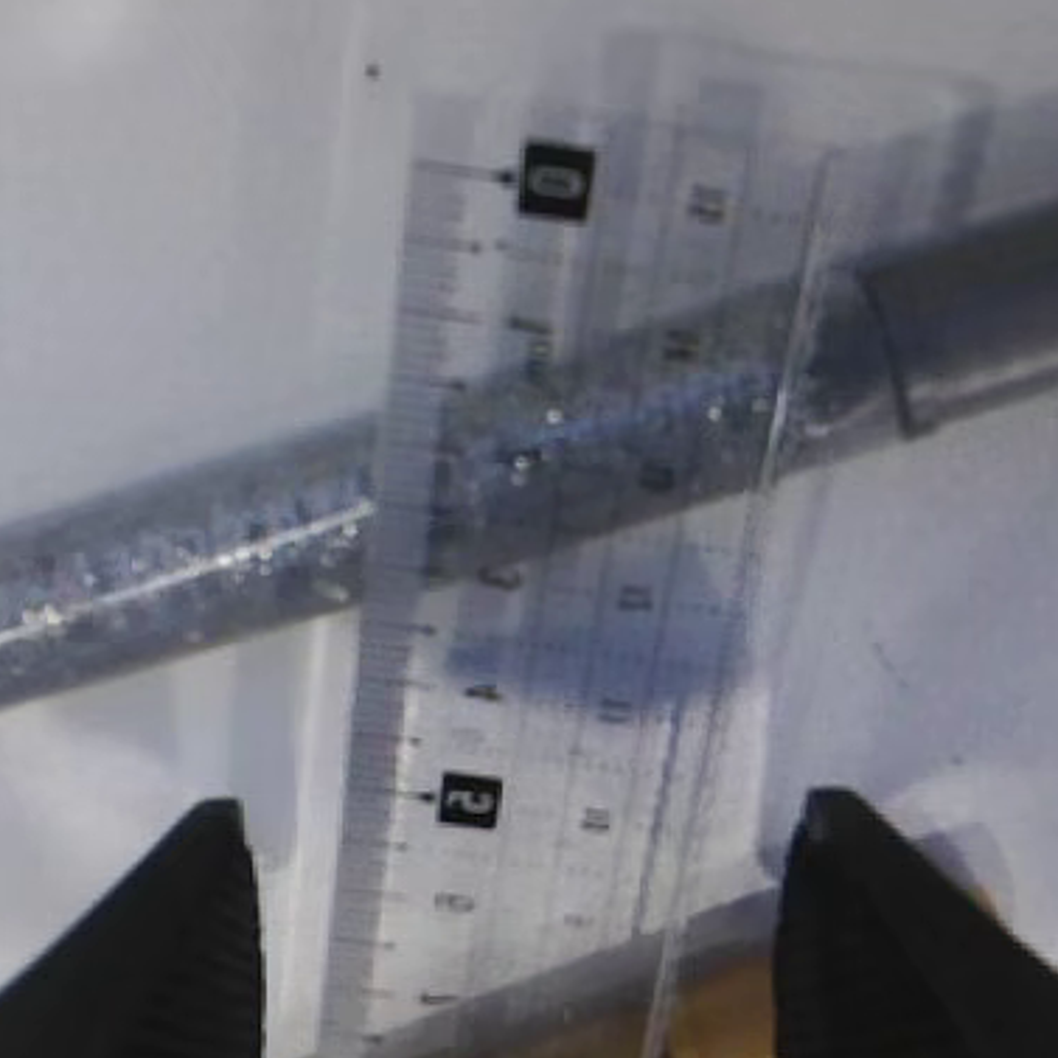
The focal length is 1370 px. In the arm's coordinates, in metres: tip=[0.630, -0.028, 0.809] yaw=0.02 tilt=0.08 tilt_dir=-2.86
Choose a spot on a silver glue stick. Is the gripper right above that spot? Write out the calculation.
Silver glue stick: at (548, 461)
Where the gripper would land: (511, 834)
Offset right in the image ≈ 0.003 m
Offset up in the image ≈ 0.035 m
Image right, in the arm's axes = (cos(yaw), sin(yaw)) = (cos(0.02), sin(0.02)) = (1.000, 0.020)
Image up, in the arm's axes = (-sin(yaw), cos(yaw)) = (-0.020, 1.000)
Move = offset right * image right + offset up * image up = 0.003 * (1.000, 0.020) + 0.035 * (-0.020, 1.000) = (0.002, 0.035) m
Goal = tip + move = (0.630, -0.028) + (0.002, 0.035) = (0.632, 0.007) m
Length of the move = sqrt(0.002^2 + 0.035^2) = 0.035 m
Lined up (within 0.02 m)? 0.035 >= 0.02, so no
